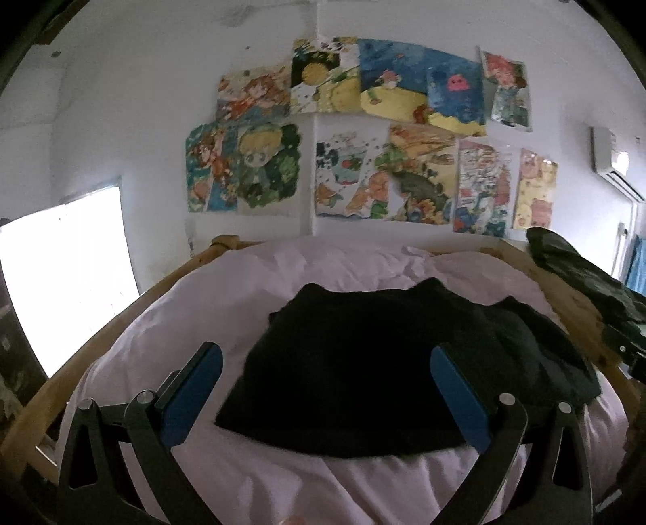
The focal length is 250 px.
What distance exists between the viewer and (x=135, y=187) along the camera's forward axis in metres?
0.897

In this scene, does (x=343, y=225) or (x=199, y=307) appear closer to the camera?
(x=199, y=307)

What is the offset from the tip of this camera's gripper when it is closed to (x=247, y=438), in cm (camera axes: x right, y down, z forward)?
(-8.3, 14.4, 8.2)

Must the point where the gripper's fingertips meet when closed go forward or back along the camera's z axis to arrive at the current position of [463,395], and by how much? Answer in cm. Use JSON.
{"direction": "back", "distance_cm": 5.8}

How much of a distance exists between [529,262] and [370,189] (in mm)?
618

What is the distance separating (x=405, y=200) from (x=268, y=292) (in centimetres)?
61.2

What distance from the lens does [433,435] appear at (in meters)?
0.191

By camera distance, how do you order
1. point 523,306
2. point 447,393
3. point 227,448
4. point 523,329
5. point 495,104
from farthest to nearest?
point 495,104
point 523,306
point 523,329
point 227,448
point 447,393

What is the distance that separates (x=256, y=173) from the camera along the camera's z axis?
845mm

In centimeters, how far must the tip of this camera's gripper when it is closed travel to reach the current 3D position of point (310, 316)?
21.2

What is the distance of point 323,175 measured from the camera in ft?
2.730

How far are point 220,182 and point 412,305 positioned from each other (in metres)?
0.852

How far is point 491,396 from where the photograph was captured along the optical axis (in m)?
0.062

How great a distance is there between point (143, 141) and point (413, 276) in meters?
1.274

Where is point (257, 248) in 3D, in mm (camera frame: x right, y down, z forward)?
(-200, -67, 719)

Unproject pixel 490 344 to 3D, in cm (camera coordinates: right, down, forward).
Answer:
(19.7, 8.7, 23.8)

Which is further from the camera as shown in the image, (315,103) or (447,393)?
(315,103)

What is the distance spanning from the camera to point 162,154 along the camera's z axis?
83.0 cm

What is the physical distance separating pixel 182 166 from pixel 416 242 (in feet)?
3.300

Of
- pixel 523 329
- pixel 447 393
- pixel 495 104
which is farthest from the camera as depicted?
pixel 495 104

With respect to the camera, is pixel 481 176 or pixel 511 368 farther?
pixel 481 176

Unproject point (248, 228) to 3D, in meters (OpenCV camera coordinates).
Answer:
(-0.301, -0.169, 0.932)

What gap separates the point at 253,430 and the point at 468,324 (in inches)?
10.97

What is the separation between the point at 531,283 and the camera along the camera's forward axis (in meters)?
0.533

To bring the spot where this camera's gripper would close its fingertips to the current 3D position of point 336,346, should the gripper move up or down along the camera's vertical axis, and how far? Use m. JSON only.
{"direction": "down", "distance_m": 0.054}

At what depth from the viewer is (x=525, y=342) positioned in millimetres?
242

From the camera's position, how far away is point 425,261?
779 millimetres
